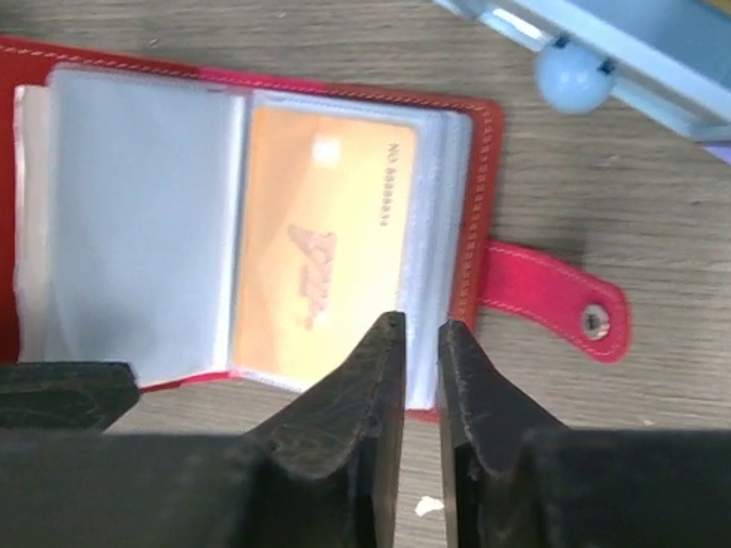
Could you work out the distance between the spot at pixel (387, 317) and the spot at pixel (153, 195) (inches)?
3.3 in
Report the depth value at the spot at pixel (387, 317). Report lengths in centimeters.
14.5 cm
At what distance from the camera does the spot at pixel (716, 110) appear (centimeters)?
10.5 cm
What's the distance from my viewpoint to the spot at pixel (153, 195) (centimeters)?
19.0 cm
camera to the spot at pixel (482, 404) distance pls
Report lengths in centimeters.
9.1 cm
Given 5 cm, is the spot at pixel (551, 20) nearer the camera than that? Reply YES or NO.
NO
